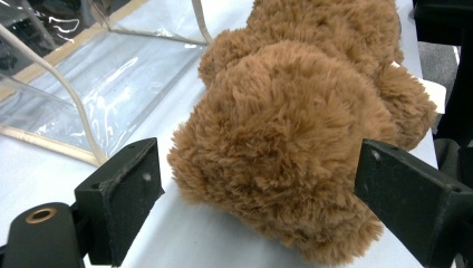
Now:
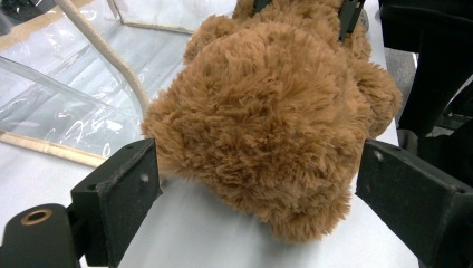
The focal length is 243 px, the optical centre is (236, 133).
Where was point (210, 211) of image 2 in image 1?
[235, 231]
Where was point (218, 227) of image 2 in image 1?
[243, 247]
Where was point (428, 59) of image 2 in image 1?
[472, 60]
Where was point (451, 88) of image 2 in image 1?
out of view
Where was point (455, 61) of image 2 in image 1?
out of view
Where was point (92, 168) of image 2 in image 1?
hidden
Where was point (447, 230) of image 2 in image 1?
on the gripper
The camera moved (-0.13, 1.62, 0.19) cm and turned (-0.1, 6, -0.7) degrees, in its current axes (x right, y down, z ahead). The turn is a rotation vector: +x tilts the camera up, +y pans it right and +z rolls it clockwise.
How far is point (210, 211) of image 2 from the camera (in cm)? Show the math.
Same point in image 1: (235, 231)
Lens distortion: small
With the camera's turn undone = (235, 231) rotated by (0.1, -6, 0.7) degrees = (208, 231)
Parallax in y = 231 - 211 = 20 px
Pixels from centre = 231 - 133 = 98 px
Depth = (focal length * move down - pixels from centre * move ahead) / parallax = (243 * 1.62 - 98 * 0.19) / 20 = (393.66 - 18.62) / 20 = 375.04 / 20 = 18.8 cm
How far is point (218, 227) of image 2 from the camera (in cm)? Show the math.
Same point in image 1: (243, 247)
Lens distortion: small
With the camera's turn undone = (243, 247) rotated by (0.1, -6, 0.7) degrees = (216, 247)
Parallax in y = 247 - 227 = 20 px
Pixels from centre = 247 - 133 = 114 px
Depth = (focal length * move down - pixels from centre * move ahead) / parallax = (243 * 1.62 - 114 * 0.19) / 20 = (393.66 - 21.66) / 20 = 372 / 20 = 18.6 cm
